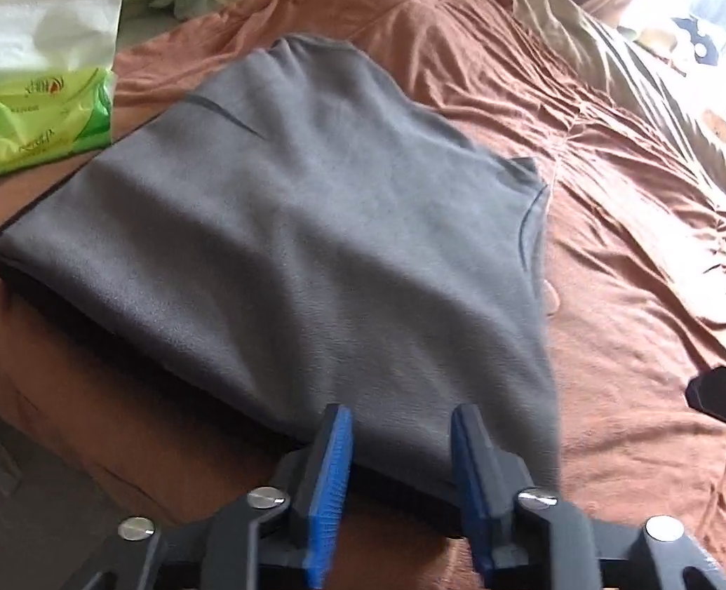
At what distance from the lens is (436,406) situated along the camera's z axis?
16.2 centimetres

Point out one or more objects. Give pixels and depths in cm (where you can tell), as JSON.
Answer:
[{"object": "green tissue pack", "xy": [34, 119]}, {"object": "grey garment", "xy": [308, 238], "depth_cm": 19.3}, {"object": "brown bed cover", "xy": [673, 273]}]

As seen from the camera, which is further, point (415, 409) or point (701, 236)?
point (701, 236)

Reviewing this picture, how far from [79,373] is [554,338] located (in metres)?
0.299

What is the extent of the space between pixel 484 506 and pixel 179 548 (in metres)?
0.059

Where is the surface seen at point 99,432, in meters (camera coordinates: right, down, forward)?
(-0.126, 0.063, 0.170)

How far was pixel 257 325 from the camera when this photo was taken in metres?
0.166

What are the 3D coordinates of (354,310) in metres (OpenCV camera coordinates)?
(-0.003, 0.006, 0.178)

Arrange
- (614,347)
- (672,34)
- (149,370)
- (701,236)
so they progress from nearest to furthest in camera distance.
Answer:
1. (149,370)
2. (614,347)
3. (701,236)
4. (672,34)

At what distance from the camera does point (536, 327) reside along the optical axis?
0.203 meters

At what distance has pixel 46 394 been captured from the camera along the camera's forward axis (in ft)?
0.555

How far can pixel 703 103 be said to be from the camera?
1186 mm

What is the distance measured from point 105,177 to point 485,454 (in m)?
0.213

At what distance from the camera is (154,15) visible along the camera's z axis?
0.458m

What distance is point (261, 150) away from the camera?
239 mm

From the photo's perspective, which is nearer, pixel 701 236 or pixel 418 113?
pixel 418 113

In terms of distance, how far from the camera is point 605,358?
0.297 m

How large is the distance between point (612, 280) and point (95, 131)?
467mm
